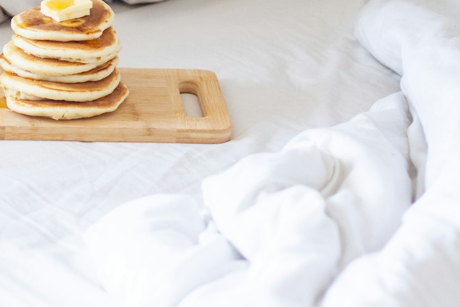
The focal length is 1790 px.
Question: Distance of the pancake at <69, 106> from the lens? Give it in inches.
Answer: Looking through the camera, the pancake at <69, 106> is about 66 inches away.

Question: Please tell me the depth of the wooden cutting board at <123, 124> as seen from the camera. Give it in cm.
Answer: Looking through the camera, the wooden cutting board at <123, 124> is about 168 centimetres away.

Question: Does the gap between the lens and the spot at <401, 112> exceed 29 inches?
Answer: Yes.

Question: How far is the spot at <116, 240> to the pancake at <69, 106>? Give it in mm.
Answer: distance from the spot at <116, 240> to the pancake at <69, 106> is roughly 244 millimetres

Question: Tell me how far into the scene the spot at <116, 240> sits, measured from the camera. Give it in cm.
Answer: From the lens, the spot at <116, 240> is about 146 centimetres away.

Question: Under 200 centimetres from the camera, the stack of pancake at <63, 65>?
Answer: Yes.

